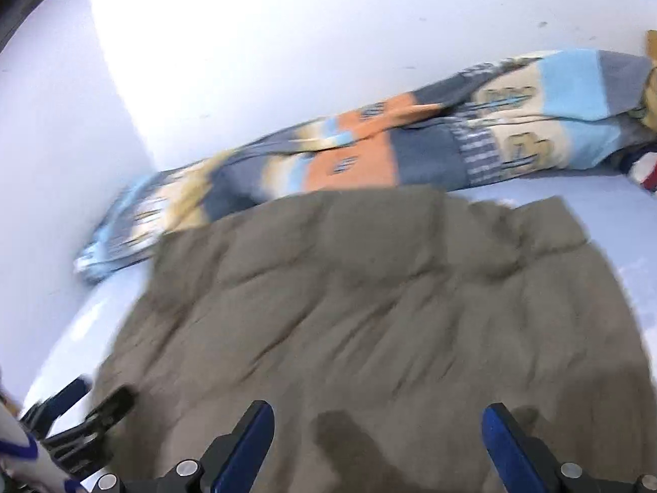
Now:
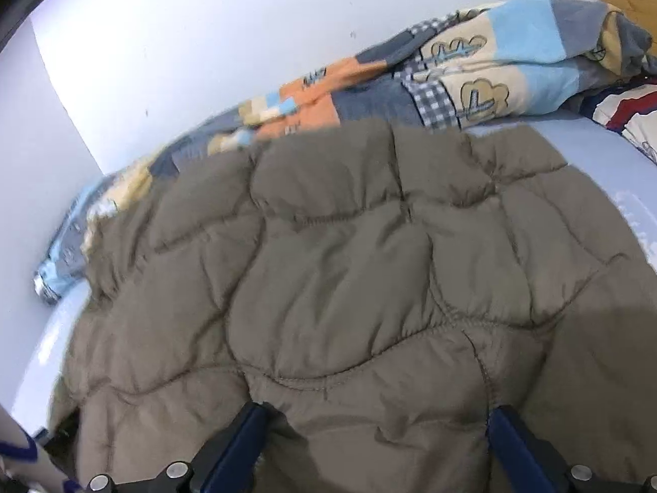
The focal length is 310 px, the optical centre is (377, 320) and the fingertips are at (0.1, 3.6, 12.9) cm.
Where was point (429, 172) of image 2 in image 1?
[466, 246]
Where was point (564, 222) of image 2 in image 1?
[573, 300]
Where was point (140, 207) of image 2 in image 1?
[213, 236]
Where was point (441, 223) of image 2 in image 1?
[471, 295]
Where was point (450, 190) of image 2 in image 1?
[483, 264]
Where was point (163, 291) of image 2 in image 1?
[232, 317]
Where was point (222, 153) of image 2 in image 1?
[288, 196]
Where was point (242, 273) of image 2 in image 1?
[300, 314]
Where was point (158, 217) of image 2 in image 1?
[233, 252]
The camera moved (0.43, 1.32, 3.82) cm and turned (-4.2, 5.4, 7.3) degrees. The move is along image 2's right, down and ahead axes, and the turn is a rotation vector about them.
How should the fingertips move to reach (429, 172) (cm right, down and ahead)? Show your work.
Same point in image 1: (466, 246)
Lens distortion: too large to triangulate
Depth ≈ 17.7 cm
Right of the camera ≈ 3.3 cm
Down from the camera ≈ -9.3 cm
From the fingertips = (right, down, depth) − fingertips = (3.3, -9.3, 17.7) − (0.1, 3.6, 12.9) = (3.2, -12.9, 4.8) cm
Between the fingers? no
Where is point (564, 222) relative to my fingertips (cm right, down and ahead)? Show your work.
Same point in image 1: (573, 300)
Lens distortion: too large to triangulate
Depth ≈ 14.7 cm
Right of the camera ≈ 10.7 cm
Down from the camera ≈ -5.6 cm
From the fingertips = (right, down, depth) − fingertips = (10.7, -5.6, 14.7) − (0.1, 3.6, 12.9) = (10.6, -9.2, 1.8) cm
Between the fingers? no
